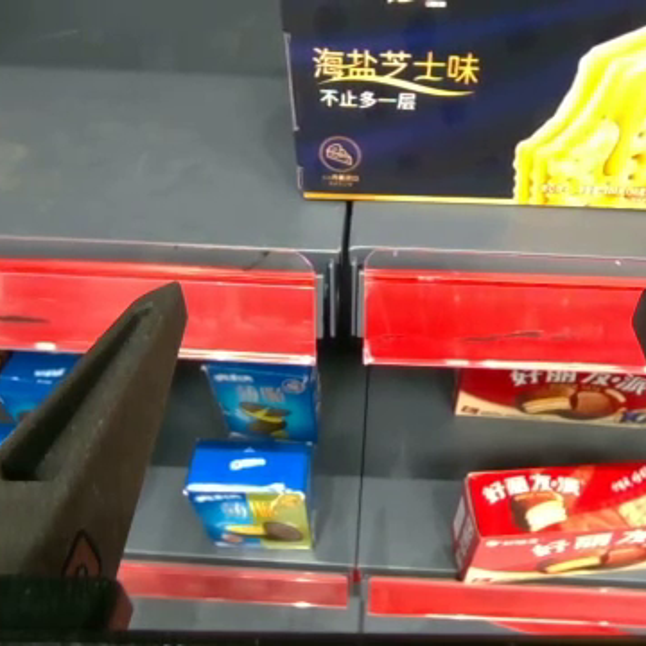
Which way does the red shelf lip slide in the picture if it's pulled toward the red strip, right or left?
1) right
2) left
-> 2
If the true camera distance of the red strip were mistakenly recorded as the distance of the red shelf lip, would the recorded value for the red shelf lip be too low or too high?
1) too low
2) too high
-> 1
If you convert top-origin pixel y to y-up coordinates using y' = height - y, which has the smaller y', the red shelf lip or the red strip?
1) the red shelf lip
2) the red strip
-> 1
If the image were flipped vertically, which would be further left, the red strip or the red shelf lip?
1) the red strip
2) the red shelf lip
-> 1
